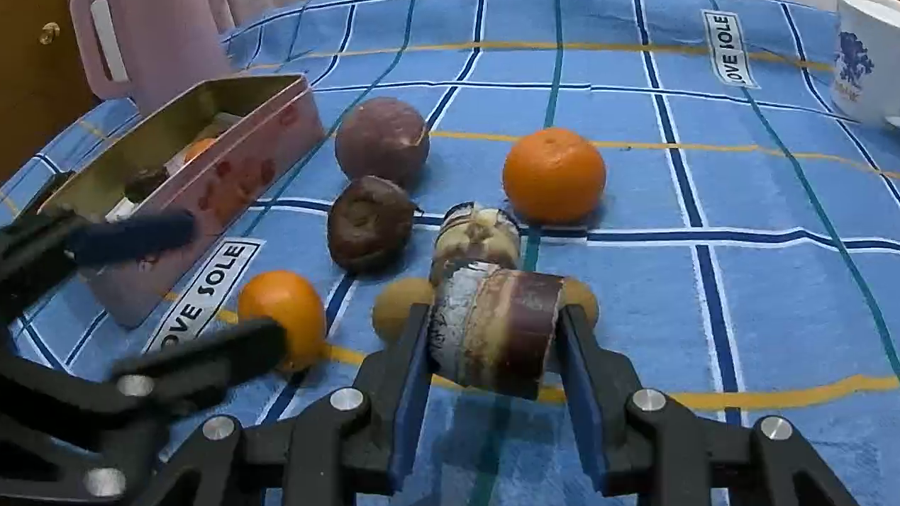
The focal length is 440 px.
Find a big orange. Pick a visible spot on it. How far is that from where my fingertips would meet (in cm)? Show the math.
Where the fingertips would meet: pixel (496, 323), depth ≈ 12.9 cm
Big orange: pixel (552, 171), depth ≈ 18.6 cm
Ahead = object depth - fingertip depth = 18.6 - 12.9 = 5.7 cm
Right of the fingertips ≈ 2.5 cm
Down from the fingertips ≈ -5.0 cm
Straight-line distance = √(ahead² + right² + down²) = √(5.7² + 2.5² + (-5.0)²) = 8.0 cm
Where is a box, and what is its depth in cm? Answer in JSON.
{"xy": [276, 130], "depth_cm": 25.2}
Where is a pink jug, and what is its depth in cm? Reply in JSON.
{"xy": [167, 34], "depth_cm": 37.6}
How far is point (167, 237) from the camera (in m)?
0.144
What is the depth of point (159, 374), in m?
0.076
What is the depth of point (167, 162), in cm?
30.2
